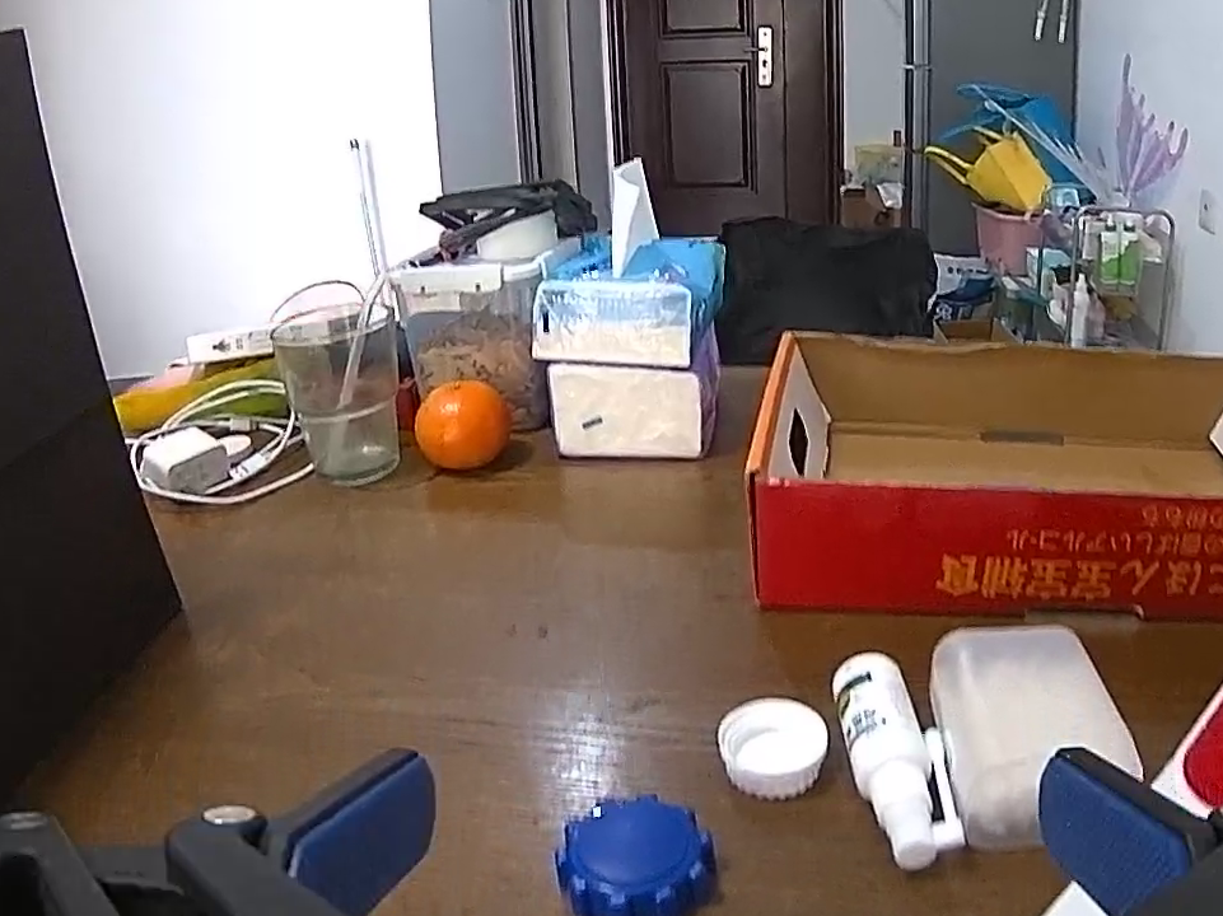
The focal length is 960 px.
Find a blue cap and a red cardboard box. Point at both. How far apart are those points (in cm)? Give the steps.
Blue cap: at (634, 865), depth ≈ 29.7 cm
Red cardboard box: at (988, 447), depth ≈ 62.6 cm
Offset in the image plane ≈ 26.0 cm
Depth offset = 62.6 - 29.7 = 32.9 cm
Distance = √(offset in the image plane² + depth offset²) = √(26.0² + 32.9²) = 41.9 cm
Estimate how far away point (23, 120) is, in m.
0.328
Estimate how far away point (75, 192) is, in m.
2.696
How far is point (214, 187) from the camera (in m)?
2.682
